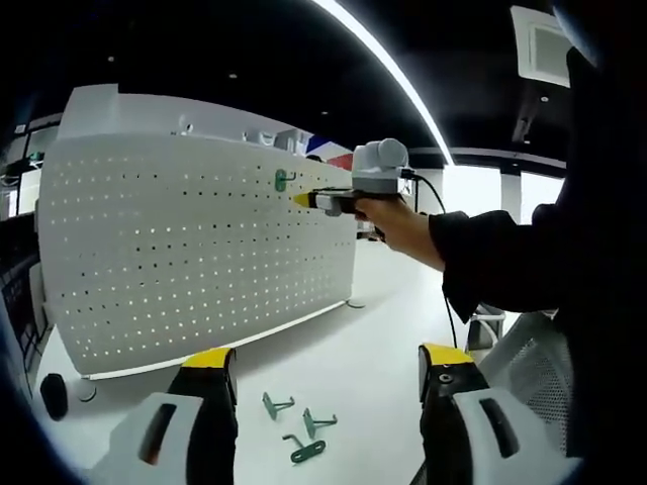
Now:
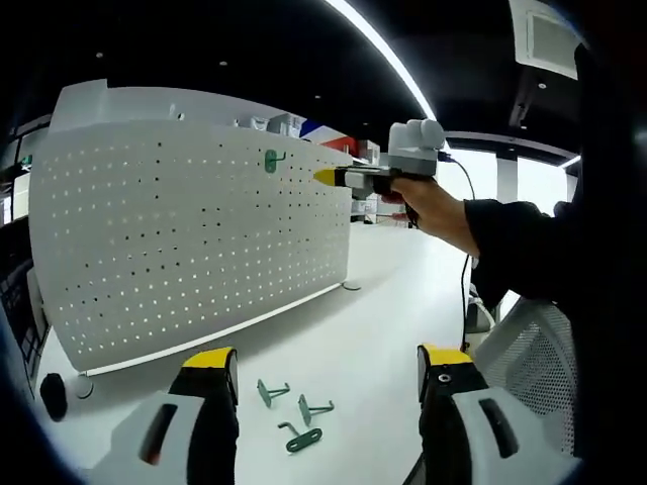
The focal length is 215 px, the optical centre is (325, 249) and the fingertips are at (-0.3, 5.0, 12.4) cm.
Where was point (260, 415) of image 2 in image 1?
[266, 427]
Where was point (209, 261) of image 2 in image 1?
[218, 276]
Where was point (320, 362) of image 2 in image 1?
[325, 377]
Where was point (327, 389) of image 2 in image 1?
[330, 404]
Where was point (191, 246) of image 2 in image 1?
[201, 260]
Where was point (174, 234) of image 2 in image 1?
[184, 249]
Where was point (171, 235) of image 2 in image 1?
[181, 249]
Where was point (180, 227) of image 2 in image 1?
[190, 242]
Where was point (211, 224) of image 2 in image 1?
[221, 241]
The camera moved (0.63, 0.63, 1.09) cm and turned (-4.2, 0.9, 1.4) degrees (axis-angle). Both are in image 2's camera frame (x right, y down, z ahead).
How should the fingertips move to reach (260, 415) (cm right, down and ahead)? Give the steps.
In image 1: (266, 427)
Lens distortion: too large to triangulate
Estimated depth ≈ 19.7 cm
Right of the camera ≈ -8.0 cm
Down from the camera ≈ 20.5 cm
From the fingertips = (right, down, depth) − fingertips = (-8.0, 20.5, 19.7) − (-0.3, 5.0, 12.4) = (-7.7, 15.5, 7.3) cm
Is that point where the fingertips would close? no
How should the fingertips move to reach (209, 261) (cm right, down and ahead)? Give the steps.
In image 1: (218, 276)
Lens distortion: too large to triangulate
Estimated depth ≈ 31.3 cm
Right of the camera ≈ -18.9 cm
Down from the camera ≈ 2.0 cm
From the fingertips = (right, down, depth) − fingertips = (-18.9, 2.0, 31.3) − (-0.3, 5.0, 12.4) = (-18.6, -3.0, 18.9) cm
Is that point where the fingertips would close? no
